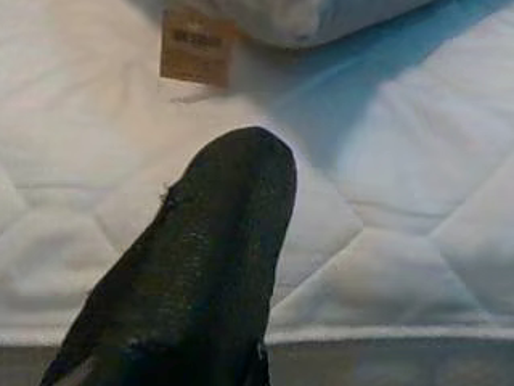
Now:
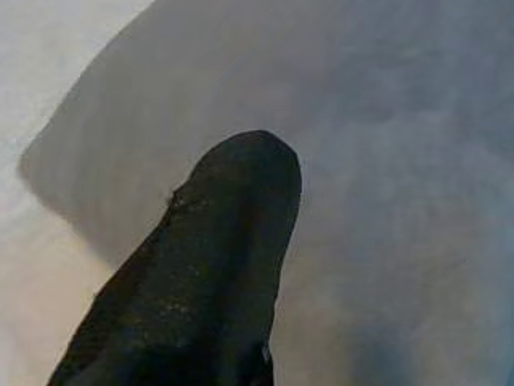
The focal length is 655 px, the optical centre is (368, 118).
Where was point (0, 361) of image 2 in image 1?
[48, 35]
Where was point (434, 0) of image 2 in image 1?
out of view
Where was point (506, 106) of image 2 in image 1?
out of view
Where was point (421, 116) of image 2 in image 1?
out of view
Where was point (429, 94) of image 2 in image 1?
out of view
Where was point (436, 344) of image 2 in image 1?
out of view
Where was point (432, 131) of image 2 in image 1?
out of view
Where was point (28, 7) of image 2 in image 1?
out of view
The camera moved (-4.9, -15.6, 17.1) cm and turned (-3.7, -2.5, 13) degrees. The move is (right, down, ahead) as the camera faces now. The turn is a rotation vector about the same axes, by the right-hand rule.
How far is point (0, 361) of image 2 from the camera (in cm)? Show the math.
In image 1: (48, 35)
Lens distortion: small
With the camera's turn undone = (48, 35) rotated by (3.7, 2.5, -13) degrees = (66, 64)
Shift in y = 64 − 361 = -297 px
Pixels from centre = 64 − 118 = -54 px
Depth = (focal length × move down − pixels from centre × move ahead) ÷ shift = (655 × (-15.6) − (-54) × 17.1) ÷ (-297) = (-10218 − (-923.4)) ÷ (-297) = -9294.6 ÷ (-297) = 31.3 cm
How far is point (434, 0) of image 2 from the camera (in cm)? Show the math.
In image 1: out of view, so can't triangulate
Estimated depth ≈ 19.7 cm
